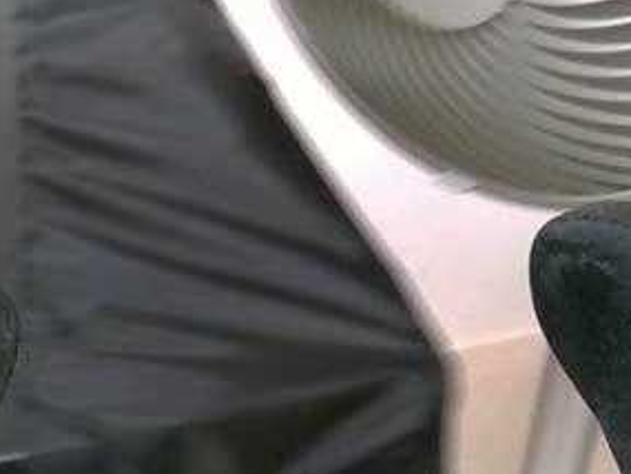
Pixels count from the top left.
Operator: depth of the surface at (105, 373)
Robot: about 22.2 cm
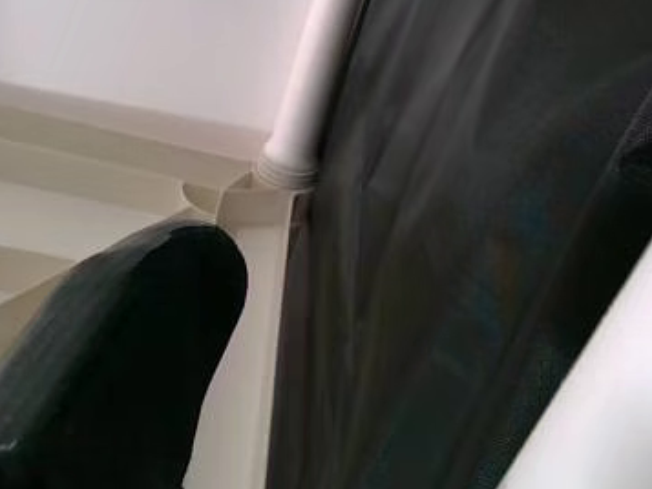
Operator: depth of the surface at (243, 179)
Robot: about 65.8 cm
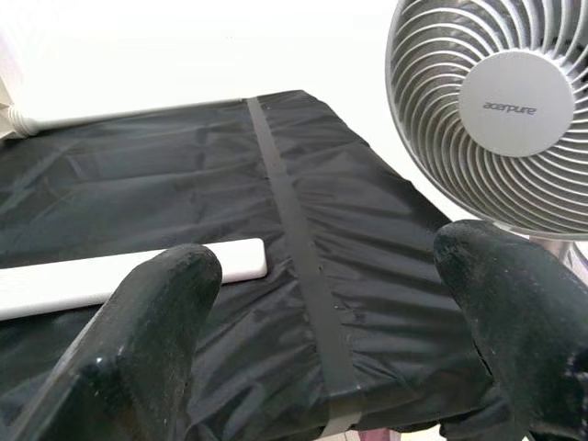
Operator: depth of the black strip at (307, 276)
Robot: about 24.5 cm
